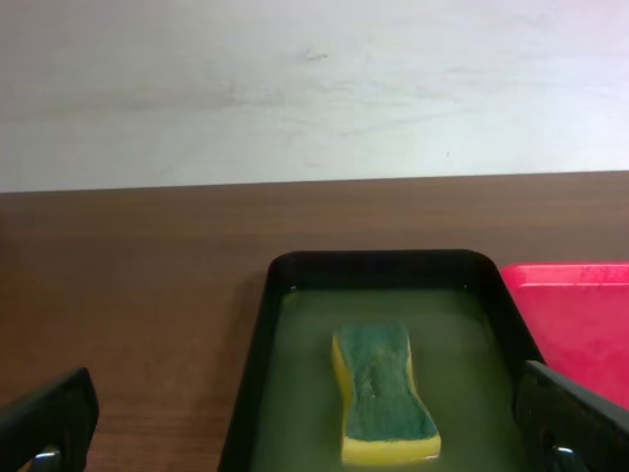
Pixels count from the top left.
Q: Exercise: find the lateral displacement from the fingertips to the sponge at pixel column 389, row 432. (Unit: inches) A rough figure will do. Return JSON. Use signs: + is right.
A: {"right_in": 2}
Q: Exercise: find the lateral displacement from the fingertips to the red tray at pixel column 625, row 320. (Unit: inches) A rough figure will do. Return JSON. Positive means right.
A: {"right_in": 10}
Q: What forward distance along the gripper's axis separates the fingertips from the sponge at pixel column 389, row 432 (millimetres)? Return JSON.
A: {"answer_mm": 98}
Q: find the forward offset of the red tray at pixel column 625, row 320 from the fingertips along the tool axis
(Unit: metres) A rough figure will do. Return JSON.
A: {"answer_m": 0.21}
